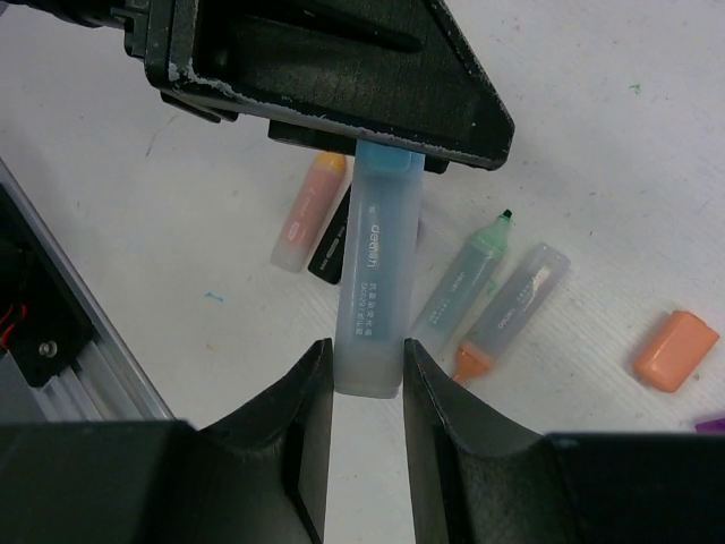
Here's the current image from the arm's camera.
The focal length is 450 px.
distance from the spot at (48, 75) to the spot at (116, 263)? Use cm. roughly 21 cm
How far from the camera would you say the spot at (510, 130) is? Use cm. About 11 cm from the camera.
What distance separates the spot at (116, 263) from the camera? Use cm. Approximately 36 cm.
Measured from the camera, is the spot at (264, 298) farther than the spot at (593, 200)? yes
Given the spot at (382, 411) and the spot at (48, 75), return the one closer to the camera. The spot at (382, 411) is in front.
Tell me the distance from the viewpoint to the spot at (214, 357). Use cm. Approximately 32 cm.
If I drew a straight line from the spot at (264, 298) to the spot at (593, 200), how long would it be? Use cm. Roughly 22 cm in a straight line.
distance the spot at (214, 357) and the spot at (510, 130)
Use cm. Just about 28 cm.
